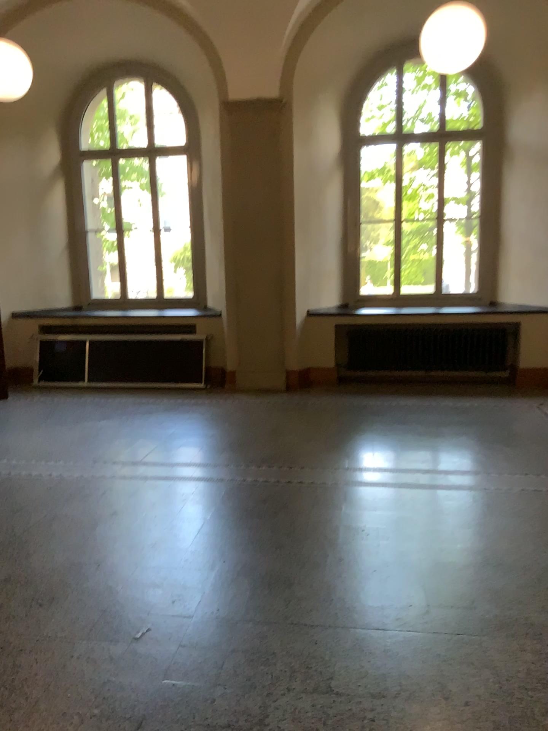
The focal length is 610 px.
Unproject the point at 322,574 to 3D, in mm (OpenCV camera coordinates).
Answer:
(237, 1032, 2896)

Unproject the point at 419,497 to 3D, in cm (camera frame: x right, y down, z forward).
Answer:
(92, 87, 381)

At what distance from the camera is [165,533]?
11.0 ft

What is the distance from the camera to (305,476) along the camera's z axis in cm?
423

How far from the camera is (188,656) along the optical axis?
231cm

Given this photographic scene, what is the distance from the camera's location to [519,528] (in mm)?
3322

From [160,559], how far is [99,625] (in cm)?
57

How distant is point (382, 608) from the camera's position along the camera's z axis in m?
2.59

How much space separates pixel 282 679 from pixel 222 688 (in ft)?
0.71

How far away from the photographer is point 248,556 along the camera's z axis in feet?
10.1

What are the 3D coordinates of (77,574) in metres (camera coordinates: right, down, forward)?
(-0.95, 1.05, 2.93)

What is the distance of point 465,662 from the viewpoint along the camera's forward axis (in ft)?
7.34

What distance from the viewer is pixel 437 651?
2303 mm

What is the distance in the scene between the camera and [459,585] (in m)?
2.76

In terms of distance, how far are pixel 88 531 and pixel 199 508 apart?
0.66 m
